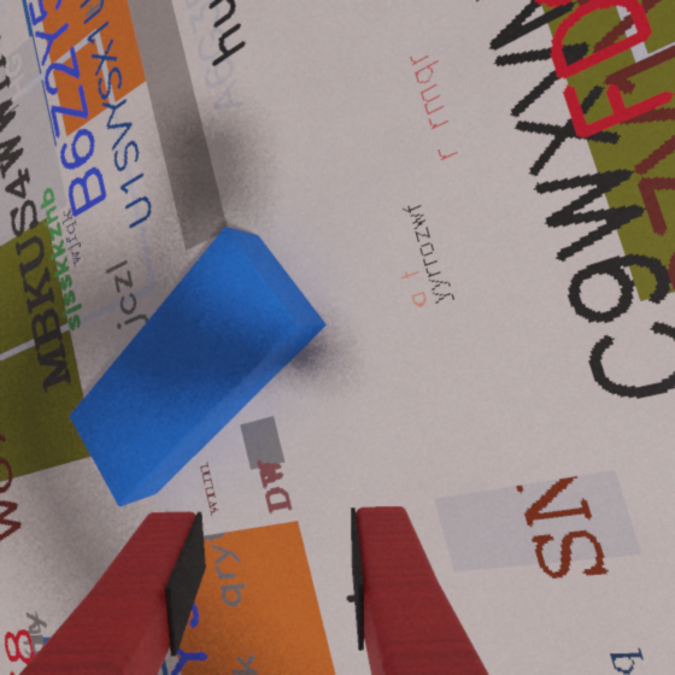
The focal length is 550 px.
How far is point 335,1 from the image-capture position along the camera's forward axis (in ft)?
0.708

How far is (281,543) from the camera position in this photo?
23.1 cm

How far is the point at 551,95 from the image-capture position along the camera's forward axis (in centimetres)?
18.0

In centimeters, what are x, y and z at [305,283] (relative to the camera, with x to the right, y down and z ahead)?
(-1.3, -2.2, 22.4)

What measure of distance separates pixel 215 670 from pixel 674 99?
0.924ft

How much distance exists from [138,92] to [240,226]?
92mm

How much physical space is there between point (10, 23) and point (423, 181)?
0.887 feet

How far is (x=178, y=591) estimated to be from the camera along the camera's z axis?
0.089 metres

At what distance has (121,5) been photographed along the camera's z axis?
0.270 meters

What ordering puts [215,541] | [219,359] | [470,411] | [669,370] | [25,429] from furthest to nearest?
[25,429]
[215,541]
[219,359]
[470,411]
[669,370]

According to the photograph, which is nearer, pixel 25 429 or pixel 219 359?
pixel 219 359

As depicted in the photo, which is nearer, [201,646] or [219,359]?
[219,359]

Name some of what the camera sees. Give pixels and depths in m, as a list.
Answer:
- box (194, 365): 0.221 m

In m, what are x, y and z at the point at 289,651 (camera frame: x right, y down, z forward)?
(-0.020, 0.130, 0.230)

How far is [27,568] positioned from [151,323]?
184 mm

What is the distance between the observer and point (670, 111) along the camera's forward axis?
0.539ft

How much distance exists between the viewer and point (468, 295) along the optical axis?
0.634 feet

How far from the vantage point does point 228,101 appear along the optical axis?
0.790ft
